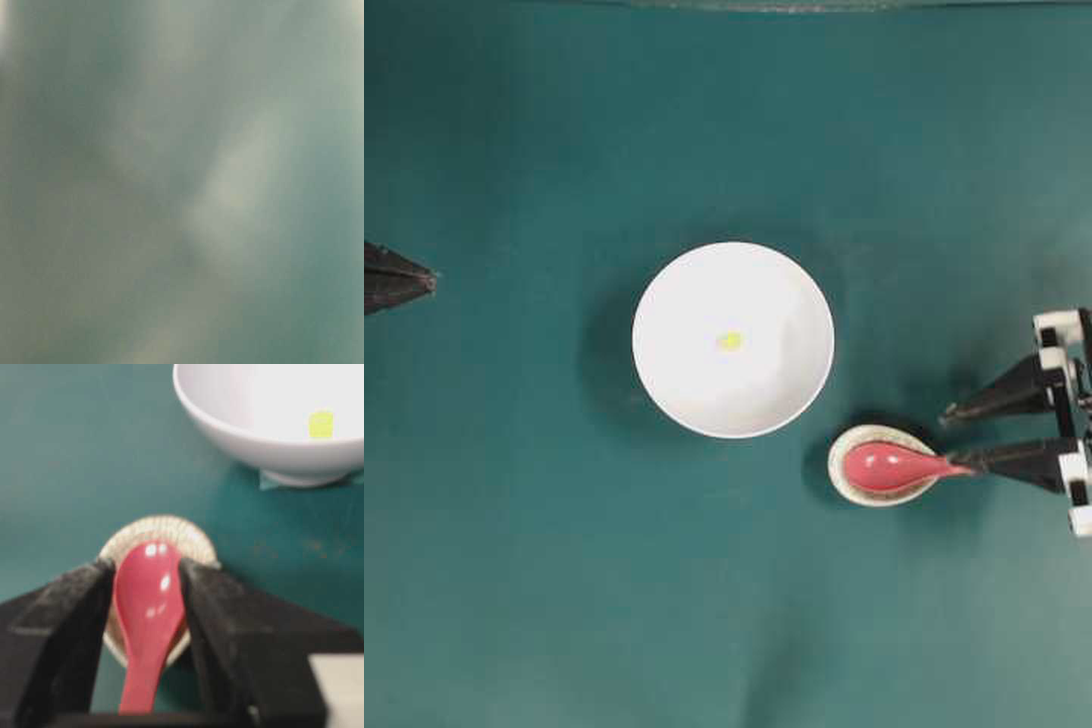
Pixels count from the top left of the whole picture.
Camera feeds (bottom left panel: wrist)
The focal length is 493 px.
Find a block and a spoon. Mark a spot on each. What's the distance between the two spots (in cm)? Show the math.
Block: pixel (321, 424), depth ≈ 30.0 cm
Spoon: pixel (149, 598), depth ≈ 23.5 cm
Difference in the image plane ≈ 14.5 cm
Depth difference = 30.0 - 23.5 = 6.5 cm
Distance = √(difference in the image plane² + depth difference²) = √(14.5² + 6.5²) = 15.9 cm
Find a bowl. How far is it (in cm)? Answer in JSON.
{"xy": [256, 443], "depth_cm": 23.6}
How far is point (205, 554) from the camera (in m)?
0.243
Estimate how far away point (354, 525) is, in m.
0.275
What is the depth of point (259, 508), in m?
0.296
